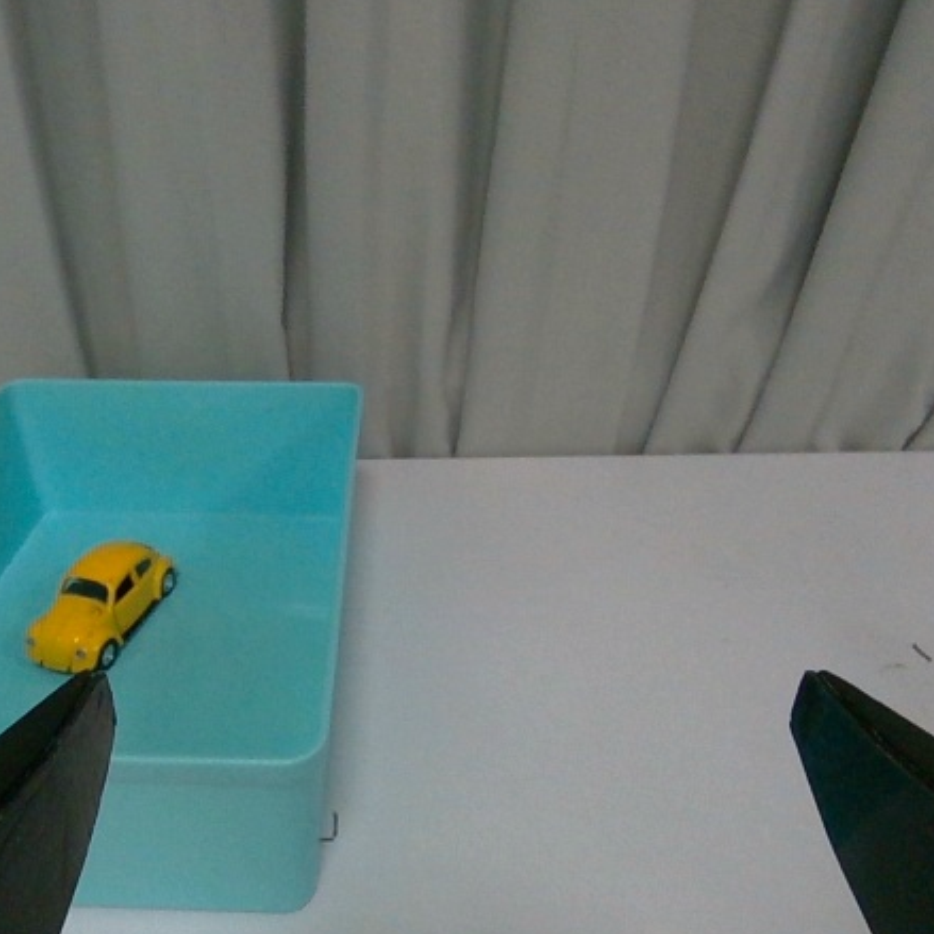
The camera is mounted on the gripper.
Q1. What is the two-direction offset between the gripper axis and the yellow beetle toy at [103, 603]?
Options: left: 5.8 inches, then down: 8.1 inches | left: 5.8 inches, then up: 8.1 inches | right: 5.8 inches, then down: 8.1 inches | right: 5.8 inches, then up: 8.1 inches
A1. left: 5.8 inches, then down: 8.1 inches

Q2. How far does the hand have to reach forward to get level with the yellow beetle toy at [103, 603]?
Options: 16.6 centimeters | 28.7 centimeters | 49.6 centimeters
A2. 28.7 centimeters

